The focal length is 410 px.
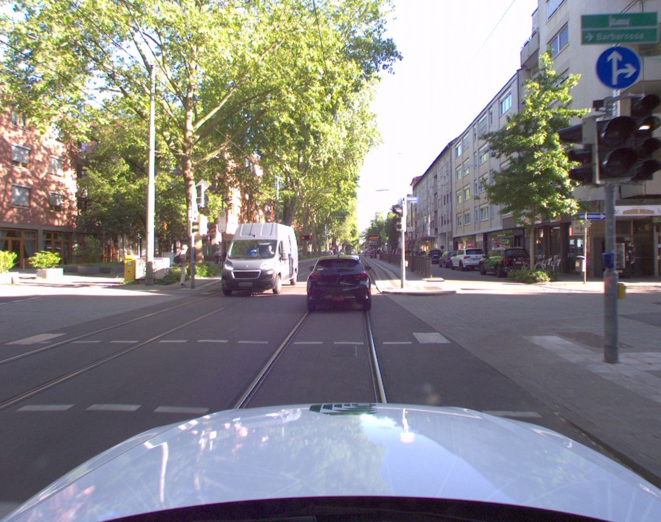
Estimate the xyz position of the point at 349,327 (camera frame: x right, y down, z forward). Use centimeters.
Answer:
(39, 133, 823)

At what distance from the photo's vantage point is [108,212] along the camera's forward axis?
36.8 m

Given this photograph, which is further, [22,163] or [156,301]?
[22,163]

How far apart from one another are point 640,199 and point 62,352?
2282 centimetres

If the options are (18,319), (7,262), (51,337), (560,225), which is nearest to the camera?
(51,337)

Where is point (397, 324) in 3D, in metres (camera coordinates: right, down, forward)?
(1.39, 1.30, 8.45)

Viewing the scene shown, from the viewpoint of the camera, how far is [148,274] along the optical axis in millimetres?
18486

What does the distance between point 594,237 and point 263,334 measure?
66.5 ft

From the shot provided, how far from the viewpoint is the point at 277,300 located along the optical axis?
1282 centimetres

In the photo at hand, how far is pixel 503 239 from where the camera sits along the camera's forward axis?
34.6m

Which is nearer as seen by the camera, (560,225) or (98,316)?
(98,316)

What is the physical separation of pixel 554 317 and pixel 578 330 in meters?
1.31

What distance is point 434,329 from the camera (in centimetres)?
787

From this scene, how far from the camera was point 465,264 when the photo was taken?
29.0 meters

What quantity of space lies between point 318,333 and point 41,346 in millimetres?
4676

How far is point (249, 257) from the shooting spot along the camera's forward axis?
14.9 meters

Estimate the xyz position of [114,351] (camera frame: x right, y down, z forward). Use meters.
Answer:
(-3.39, 1.39, 6.52)

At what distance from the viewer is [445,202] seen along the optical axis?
57889 mm

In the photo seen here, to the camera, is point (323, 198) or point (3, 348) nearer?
point (3, 348)

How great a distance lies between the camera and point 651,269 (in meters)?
20.2

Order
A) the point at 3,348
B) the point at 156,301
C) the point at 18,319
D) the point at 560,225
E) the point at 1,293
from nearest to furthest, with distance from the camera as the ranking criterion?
the point at 3,348, the point at 18,319, the point at 156,301, the point at 1,293, the point at 560,225

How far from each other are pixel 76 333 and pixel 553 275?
1888 centimetres

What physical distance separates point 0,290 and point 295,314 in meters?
15.4
